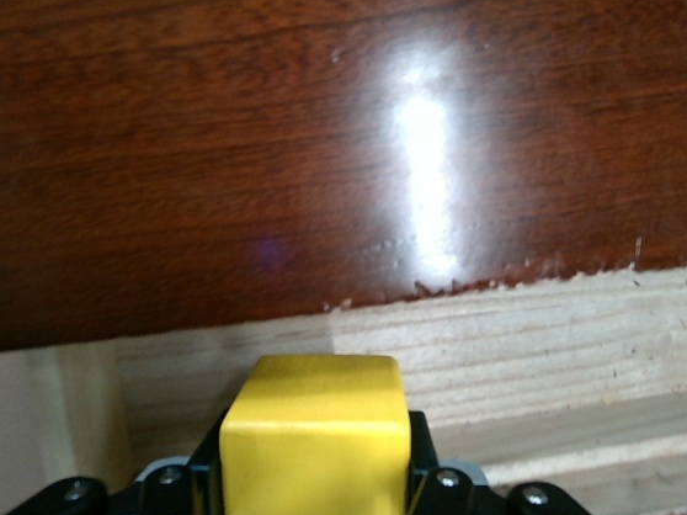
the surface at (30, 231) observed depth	12 centimetres.
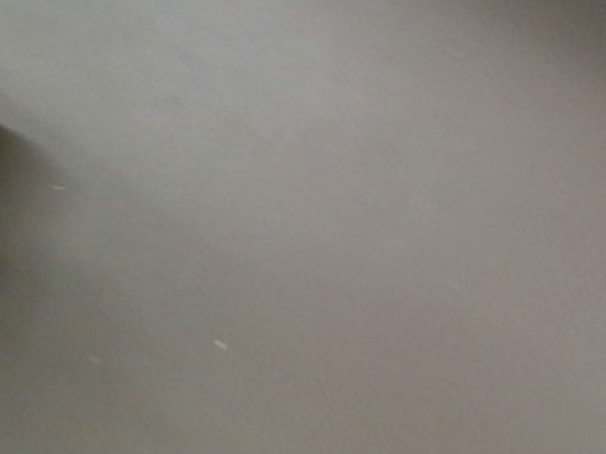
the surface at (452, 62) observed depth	63 centimetres.
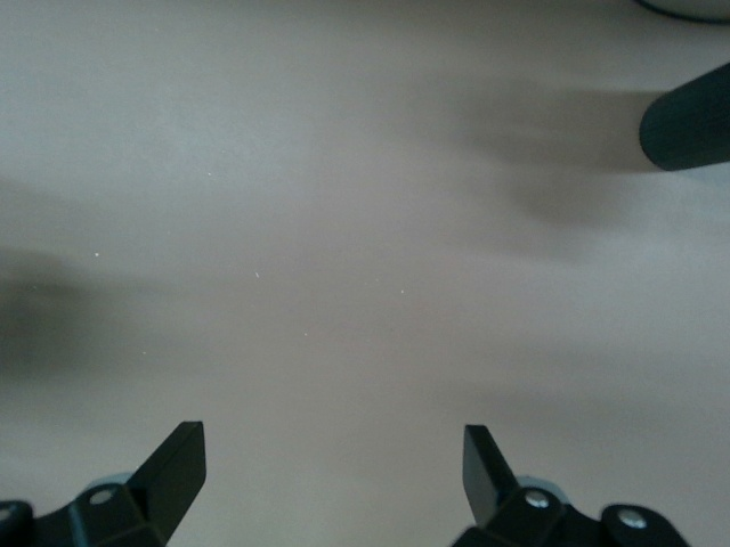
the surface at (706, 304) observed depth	55 centimetres.
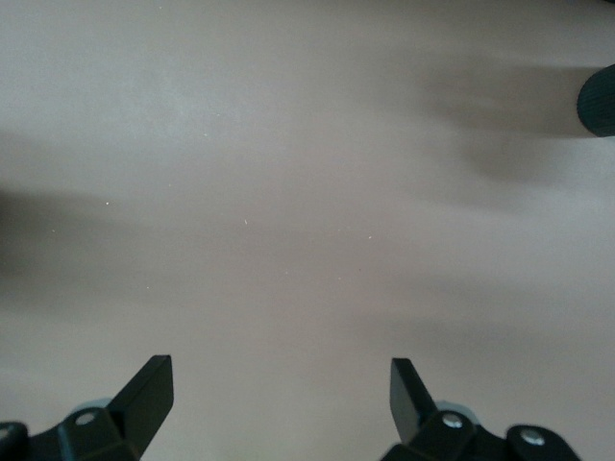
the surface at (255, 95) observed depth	54 centimetres.
